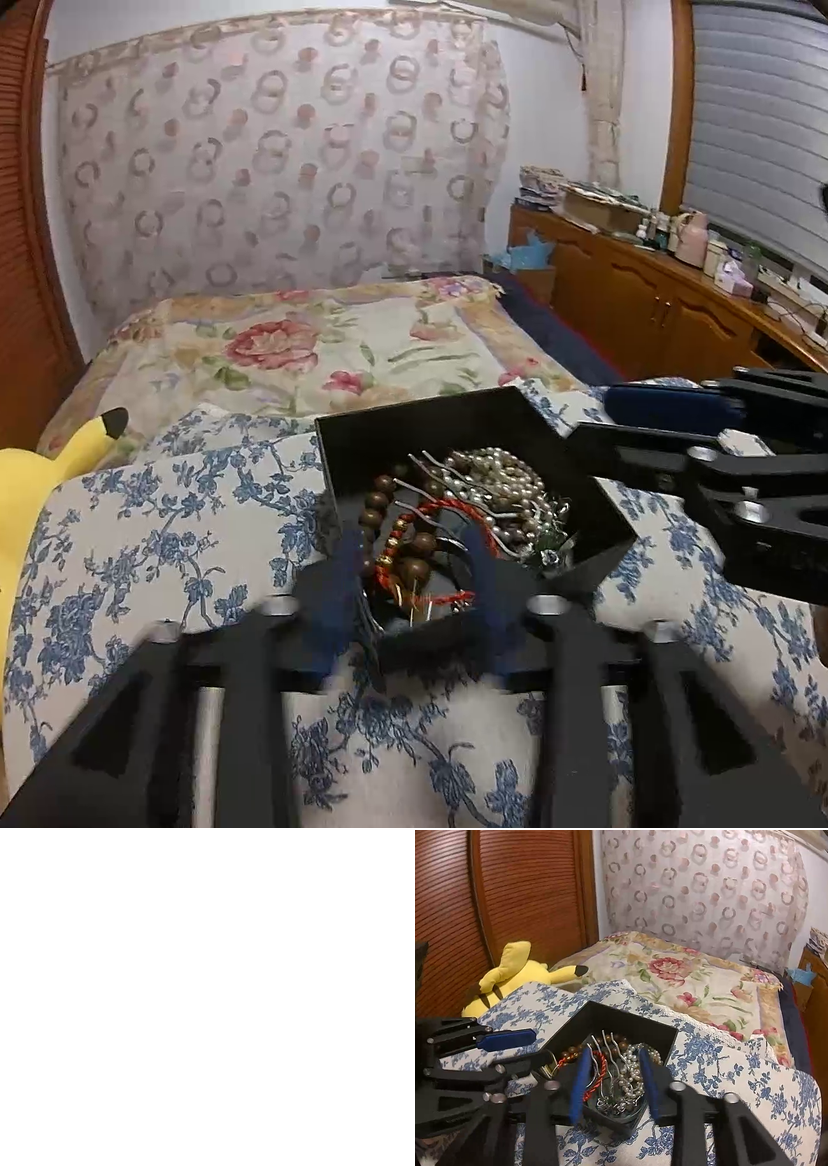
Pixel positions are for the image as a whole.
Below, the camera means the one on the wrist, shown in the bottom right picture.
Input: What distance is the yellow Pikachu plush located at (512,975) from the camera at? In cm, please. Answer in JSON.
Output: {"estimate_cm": 57.7}
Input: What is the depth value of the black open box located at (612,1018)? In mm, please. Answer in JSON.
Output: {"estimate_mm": 243}
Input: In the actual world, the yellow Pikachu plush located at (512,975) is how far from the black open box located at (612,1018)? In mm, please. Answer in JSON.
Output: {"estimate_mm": 522}
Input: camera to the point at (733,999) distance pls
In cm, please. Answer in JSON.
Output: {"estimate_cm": 79.4}
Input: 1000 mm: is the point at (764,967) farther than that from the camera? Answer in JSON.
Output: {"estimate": true}
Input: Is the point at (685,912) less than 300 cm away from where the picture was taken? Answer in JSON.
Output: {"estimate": true}
